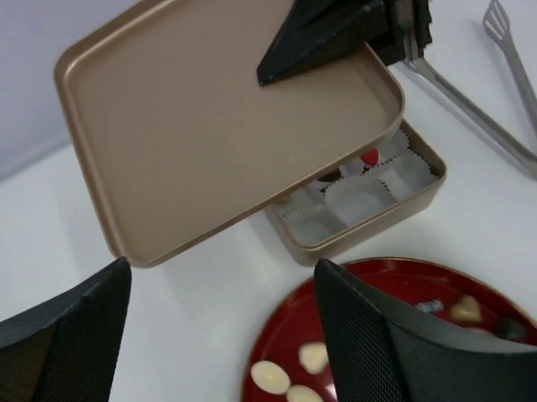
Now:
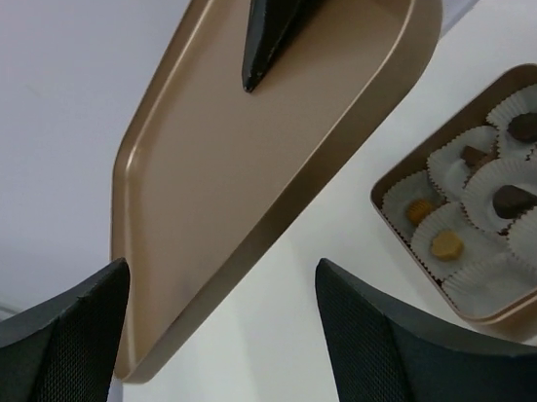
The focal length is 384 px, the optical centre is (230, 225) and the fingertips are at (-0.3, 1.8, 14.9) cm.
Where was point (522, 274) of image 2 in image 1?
[329, 219]
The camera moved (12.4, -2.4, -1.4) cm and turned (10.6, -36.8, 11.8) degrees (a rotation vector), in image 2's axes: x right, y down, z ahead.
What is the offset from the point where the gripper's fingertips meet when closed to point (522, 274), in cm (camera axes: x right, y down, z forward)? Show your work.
Same point in image 1: (329, 219)
Lens distortion: small
Corrected for the turn = (329, 219) rotated by (-10.6, 36.8, -11.8) degrees = (714, 242)
Shift in x = 714 - 522 = 192 px
Pixels from centre = 714 - 230 = 484 px
Depth = (focal length * move right - pixels from centre * move ahead) / shift = (384 * 12.4 - 484 * (-1.4)) / 192 = (4761.6 - (-677.6)) / 192 = 5439.2 / 192 = 28.3 cm
Right of the camera ≈ 21.8 cm
Down from the camera ≈ 3.7 cm
From the fingertips = (right, down, depth) - fingertips = (21.8, 3.7, 28.3) - (-0.3, 1.8, 14.9) = (22.1, 1.9, 13.4) cm
Between the fingers? no
